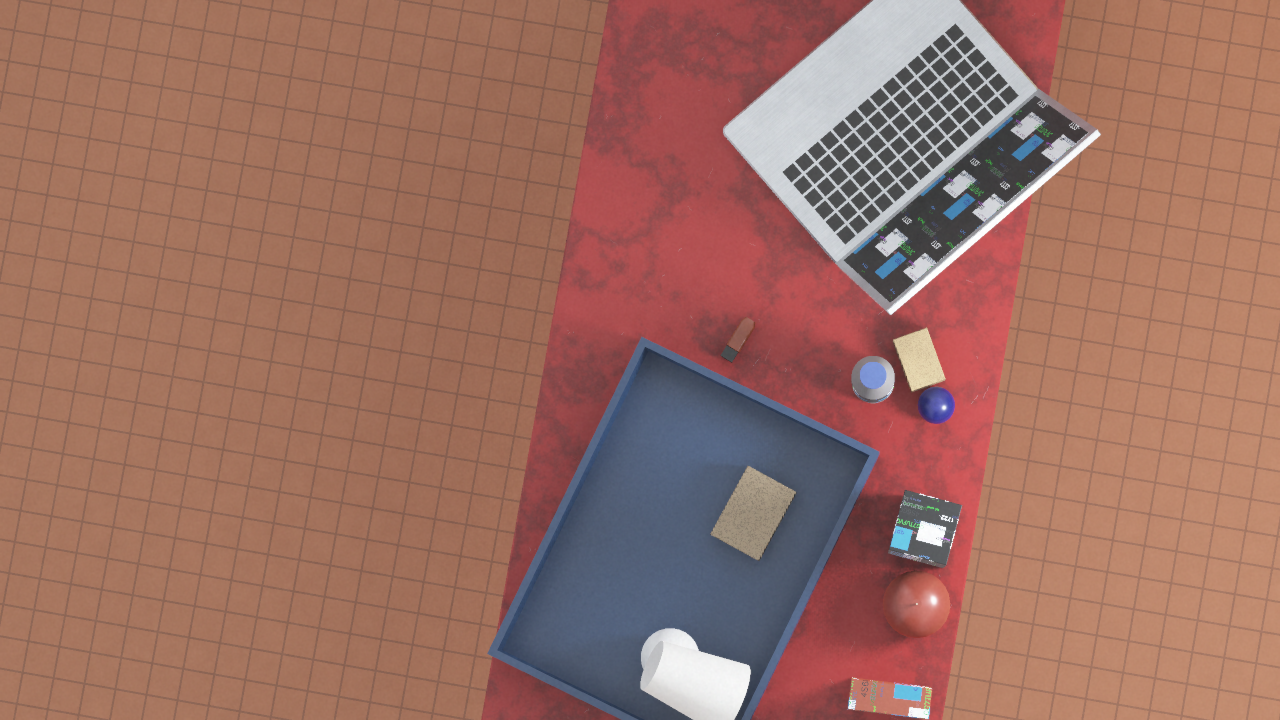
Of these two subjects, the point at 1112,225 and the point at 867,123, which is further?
the point at 1112,225

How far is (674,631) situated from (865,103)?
2.121ft

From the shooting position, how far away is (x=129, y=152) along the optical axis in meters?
5.605

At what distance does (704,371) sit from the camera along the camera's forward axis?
188.95 inches

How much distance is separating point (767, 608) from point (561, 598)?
0.237 metres

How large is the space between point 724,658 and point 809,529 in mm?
195

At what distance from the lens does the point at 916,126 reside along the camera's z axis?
486.8 centimetres

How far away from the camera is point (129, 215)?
5599 mm

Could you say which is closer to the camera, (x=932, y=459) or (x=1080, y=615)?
(x=932, y=459)

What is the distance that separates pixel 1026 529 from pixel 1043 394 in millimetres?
178

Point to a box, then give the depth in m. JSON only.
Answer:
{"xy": [753, 513], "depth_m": 4.825}

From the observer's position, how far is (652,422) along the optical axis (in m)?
4.871

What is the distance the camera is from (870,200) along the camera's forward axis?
4865mm

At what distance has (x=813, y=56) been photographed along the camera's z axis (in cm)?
488.0

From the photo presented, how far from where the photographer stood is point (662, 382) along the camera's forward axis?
487.3cm

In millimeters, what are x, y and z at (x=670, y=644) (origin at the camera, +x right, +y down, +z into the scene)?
(34, 319, 4742)

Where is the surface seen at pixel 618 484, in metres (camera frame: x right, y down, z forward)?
(-0.025, 0.143, 4.868)

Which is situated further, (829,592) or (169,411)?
(169,411)
